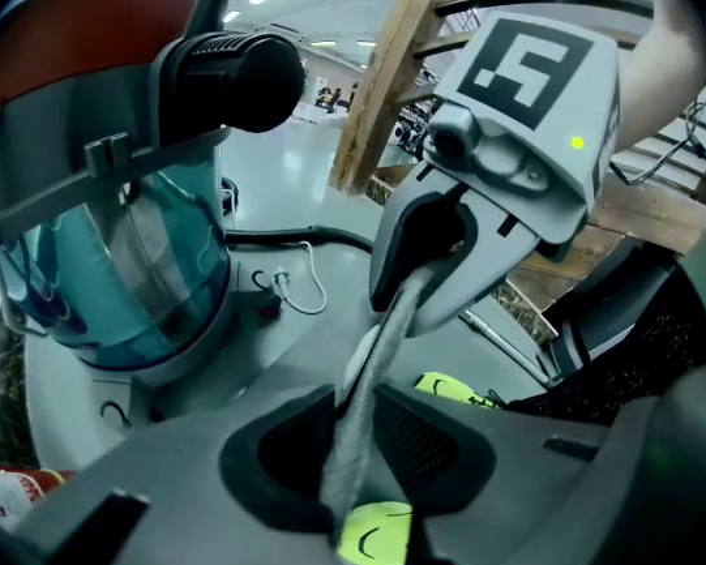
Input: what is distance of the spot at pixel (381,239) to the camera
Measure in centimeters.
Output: 14.8 cm
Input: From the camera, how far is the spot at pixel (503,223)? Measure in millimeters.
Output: 87 mm
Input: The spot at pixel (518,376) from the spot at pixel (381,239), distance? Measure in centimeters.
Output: 72.4 cm
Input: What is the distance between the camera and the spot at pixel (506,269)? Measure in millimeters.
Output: 85 mm
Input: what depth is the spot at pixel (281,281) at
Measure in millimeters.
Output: 435 mm
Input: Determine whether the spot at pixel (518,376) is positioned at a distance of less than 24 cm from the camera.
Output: Nope
